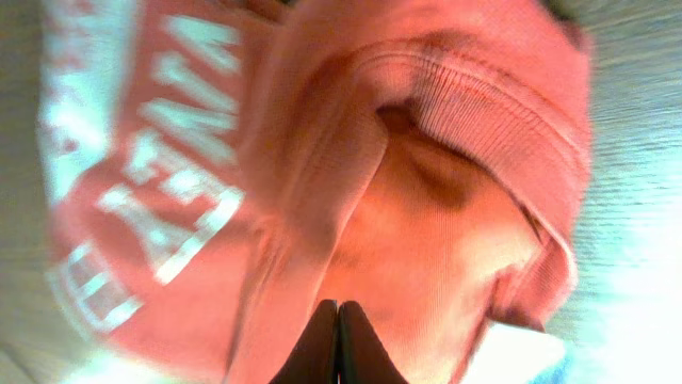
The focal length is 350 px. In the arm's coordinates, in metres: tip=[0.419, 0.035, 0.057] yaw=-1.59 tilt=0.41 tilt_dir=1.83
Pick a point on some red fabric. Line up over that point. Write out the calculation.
Red fabric: pixel (405, 192)
Going straight down, the gripper lands at: (393, 210)
Offset right in the image ≈ 0.003 m
Offset up in the image ≈ 0.006 m
Image right, in the arm's axes = (cos(yaw), sin(yaw)) = (cos(-1.59), sin(-1.59)) = (-0.019, -1.000)
Image up, in the arm's axes = (-sin(yaw), cos(yaw)) = (1.000, -0.019)
Move = offset right × image right + offset up × image up = 0.003 × (-0.019, -1.000) + 0.006 × (1.000, -0.019) = (0.006, -0.003) m
Target = tip + move = (0.419, 0.035) + (0.006, -0.003) = (0.425, 0.032) m
Distance to move = √(0.006² + (-0.003)²) = 0.007 m
Lined up before moving (within 0.02 m)? 0.007 < 0.02, so yes
